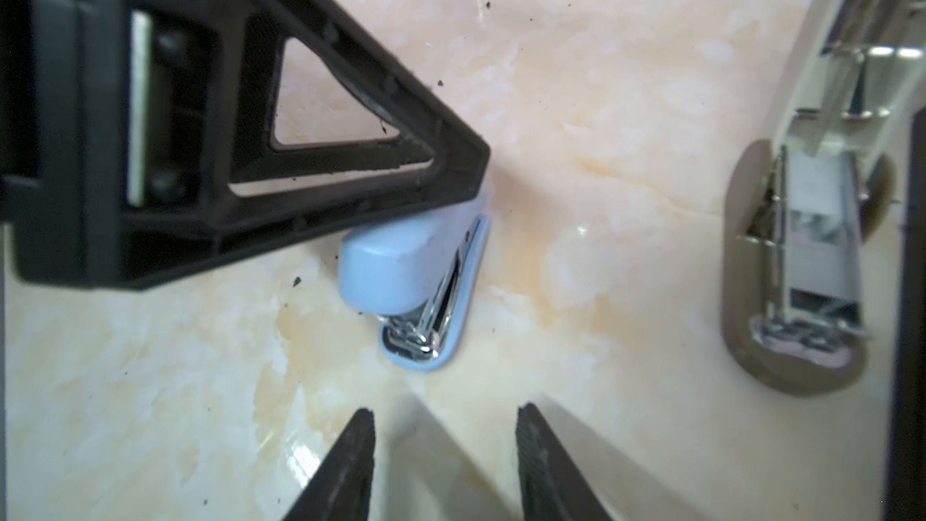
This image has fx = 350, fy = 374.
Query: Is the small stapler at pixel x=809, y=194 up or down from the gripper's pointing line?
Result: up
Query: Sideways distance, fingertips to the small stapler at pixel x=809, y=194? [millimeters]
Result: right: 100 millimeters
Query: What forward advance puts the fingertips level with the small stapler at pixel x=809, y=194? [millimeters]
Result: roughly 25 millimeters
